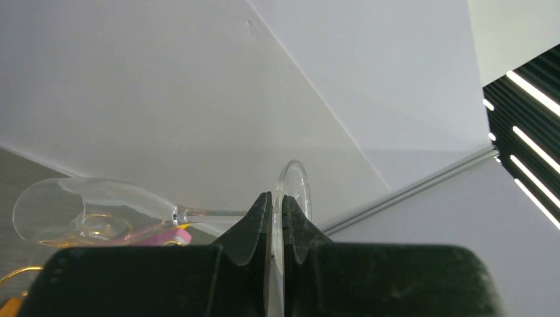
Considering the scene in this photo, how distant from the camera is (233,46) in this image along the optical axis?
0.56 meters

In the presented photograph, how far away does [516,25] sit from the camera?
2.109ft

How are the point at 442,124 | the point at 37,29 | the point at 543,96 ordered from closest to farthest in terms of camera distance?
the point at 37,29, the point at 442,124, the point at 543,96

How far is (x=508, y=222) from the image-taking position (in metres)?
0.85

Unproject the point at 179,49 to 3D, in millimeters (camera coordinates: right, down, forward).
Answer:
(-192, -209, 544)

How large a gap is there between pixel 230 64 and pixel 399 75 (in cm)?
40.2

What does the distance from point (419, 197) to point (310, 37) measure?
2.474 feet

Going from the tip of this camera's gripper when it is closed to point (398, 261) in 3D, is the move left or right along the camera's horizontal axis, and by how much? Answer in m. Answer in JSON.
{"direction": "right", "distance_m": 0.017}

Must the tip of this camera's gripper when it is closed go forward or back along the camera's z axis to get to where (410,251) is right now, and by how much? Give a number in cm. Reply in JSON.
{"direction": "back", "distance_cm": 11.6}

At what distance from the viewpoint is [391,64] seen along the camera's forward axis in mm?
657

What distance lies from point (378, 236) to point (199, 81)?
0.84m

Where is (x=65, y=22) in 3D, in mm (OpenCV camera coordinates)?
(-360, -228, 473)

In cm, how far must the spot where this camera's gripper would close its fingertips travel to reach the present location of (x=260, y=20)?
47.5

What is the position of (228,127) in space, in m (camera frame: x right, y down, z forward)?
(-0.126, -0.079, 0.704)

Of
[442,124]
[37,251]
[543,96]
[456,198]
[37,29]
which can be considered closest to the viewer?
[37,29]

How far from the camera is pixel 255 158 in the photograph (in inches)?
31.65

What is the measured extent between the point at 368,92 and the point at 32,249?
0.80 meters

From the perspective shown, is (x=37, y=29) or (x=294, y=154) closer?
(x=37, y=29)

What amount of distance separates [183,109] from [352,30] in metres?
0.40

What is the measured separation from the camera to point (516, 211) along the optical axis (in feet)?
2.80

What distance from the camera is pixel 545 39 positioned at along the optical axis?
68.8 cm

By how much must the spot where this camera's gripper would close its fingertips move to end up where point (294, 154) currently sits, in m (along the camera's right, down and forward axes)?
(0.044, -0.033, 0.671)

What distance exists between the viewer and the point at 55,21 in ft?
1.54

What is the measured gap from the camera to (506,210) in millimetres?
868

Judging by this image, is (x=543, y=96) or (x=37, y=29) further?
(x=543, y=96)

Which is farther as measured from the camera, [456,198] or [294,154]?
[456,198]

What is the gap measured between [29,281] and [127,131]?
0.34 meters
